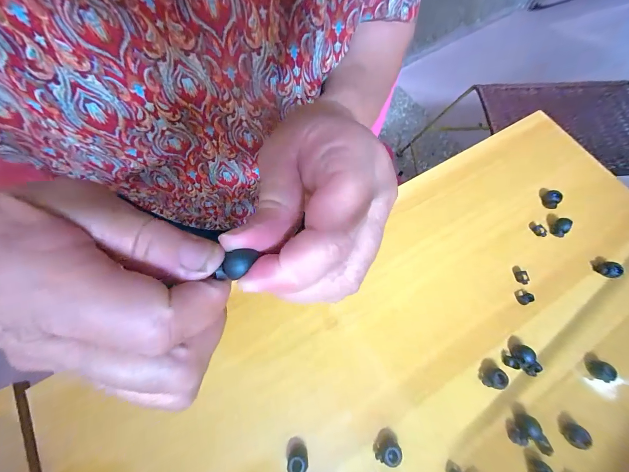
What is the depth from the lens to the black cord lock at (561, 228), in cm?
28.2
